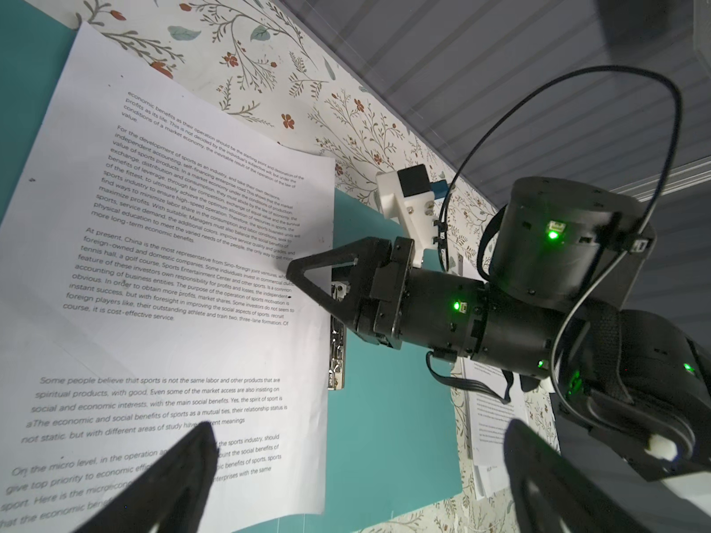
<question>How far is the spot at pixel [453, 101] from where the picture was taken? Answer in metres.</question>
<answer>0.521 metres</answer>
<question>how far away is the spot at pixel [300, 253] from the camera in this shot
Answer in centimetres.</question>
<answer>29.1 centimetres</answer>
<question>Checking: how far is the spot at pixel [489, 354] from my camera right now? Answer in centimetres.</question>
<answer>20.7 centimetres</answer>
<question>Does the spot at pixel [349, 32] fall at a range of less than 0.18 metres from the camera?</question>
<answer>no</answer>
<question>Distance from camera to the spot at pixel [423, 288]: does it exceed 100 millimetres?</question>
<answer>yes</answer>
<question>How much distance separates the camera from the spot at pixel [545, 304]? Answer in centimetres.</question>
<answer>17.8 centimetres</answer>
